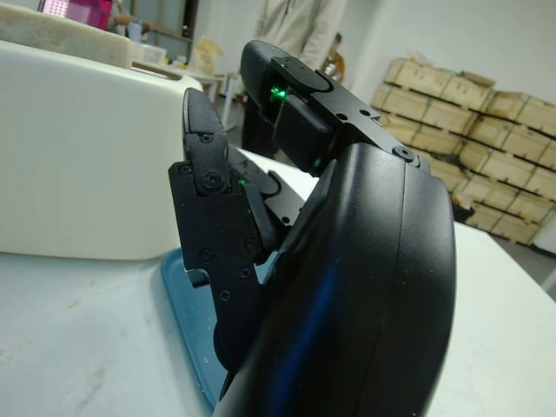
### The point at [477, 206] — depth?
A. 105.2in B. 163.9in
A

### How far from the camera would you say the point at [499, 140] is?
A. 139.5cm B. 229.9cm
B

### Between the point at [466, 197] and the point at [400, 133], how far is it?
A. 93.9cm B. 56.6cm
A

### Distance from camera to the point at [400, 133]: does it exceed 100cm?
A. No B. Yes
B

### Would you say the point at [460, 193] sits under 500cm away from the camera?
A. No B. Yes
B

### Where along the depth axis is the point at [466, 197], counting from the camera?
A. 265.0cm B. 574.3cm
A

